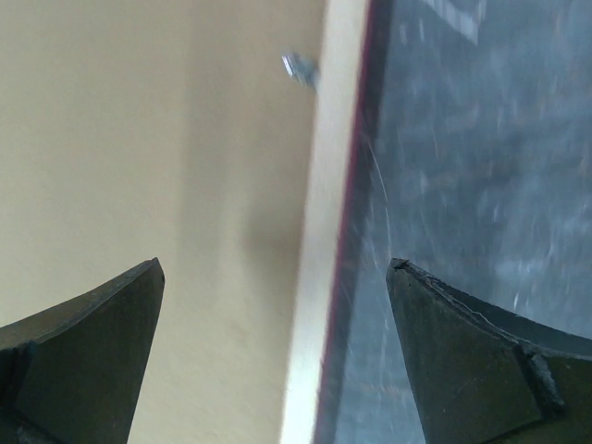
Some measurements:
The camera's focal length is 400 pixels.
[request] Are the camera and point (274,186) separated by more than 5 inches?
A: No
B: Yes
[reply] B: Yes
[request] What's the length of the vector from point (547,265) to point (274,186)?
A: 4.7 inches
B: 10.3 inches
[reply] A: 4.7 inches
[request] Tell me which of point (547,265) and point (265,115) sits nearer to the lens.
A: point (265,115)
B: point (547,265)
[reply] B: point (547,265)
